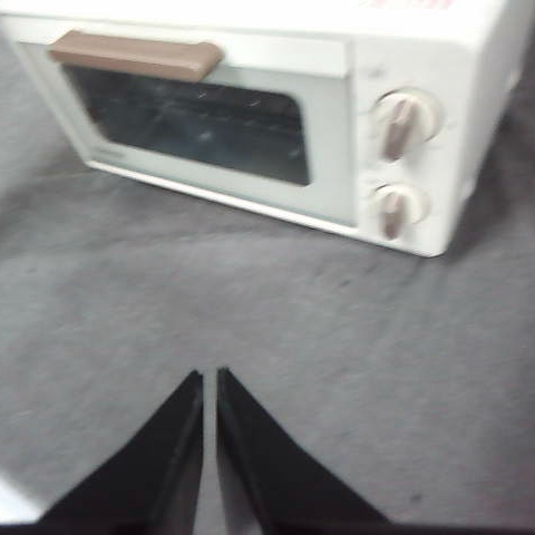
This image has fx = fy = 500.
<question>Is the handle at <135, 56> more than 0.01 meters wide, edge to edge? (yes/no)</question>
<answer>Yes</answer>
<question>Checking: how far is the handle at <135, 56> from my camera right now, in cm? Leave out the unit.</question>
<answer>34</answer>
